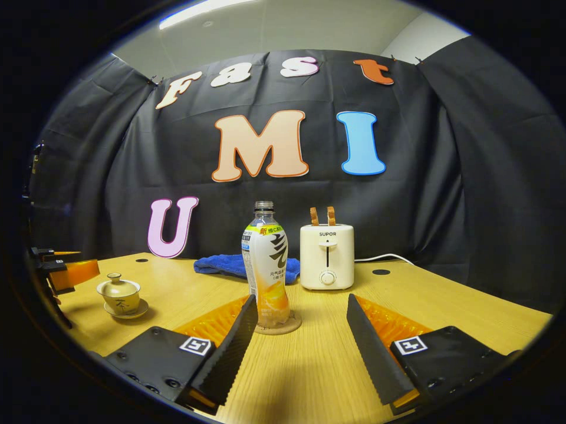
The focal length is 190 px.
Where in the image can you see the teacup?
(119,297)

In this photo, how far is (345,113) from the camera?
23.96 inches

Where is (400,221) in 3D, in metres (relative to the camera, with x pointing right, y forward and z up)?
(0.409, 0.568, -0.037)

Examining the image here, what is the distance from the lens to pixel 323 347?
177 millimetres

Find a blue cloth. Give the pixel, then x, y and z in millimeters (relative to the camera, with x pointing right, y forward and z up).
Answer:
[219, 264], at (-176, 473, -159)

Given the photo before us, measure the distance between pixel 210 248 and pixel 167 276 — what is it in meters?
0.249

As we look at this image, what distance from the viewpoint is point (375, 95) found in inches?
23.11

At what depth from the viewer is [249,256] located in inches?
8.99

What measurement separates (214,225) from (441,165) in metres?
0.913

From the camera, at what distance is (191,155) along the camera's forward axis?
700mm

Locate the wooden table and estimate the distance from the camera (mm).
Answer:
[447,305], 201 mm

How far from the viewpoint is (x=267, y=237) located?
0.745ft

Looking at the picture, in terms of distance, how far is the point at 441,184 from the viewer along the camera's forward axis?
0.519m

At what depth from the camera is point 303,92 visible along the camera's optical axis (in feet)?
2.108

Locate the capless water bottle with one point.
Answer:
[266, 272]

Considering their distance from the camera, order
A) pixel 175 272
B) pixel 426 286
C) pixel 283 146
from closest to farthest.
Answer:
pixel 426 286 → pixel 175 272 → pixel 283 146

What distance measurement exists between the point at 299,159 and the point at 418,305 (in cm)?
59.5

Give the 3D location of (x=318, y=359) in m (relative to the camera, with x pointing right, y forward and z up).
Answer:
(0.034, 0.153, -0.195)

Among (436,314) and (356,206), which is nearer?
(436,314)

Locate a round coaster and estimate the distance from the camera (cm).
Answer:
(280,328), 22.8 cm

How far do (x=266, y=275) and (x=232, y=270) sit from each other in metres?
0.274

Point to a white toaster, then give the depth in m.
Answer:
(327, 257), 0.375 m

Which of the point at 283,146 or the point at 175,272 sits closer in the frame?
the point at 175,272
